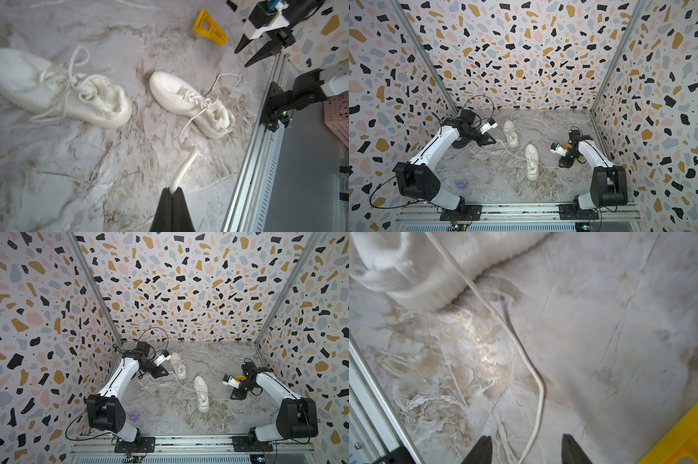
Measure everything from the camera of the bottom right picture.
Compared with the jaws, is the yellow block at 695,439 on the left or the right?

The answer is right.

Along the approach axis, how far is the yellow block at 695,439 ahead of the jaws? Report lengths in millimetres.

Approx. 30mm.

